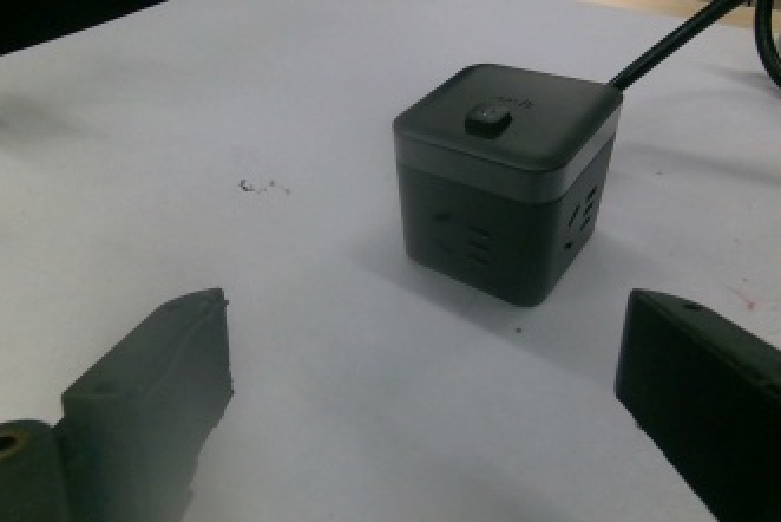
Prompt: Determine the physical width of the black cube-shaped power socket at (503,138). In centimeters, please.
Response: 7.2

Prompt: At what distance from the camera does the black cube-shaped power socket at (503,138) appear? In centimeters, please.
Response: 15.3

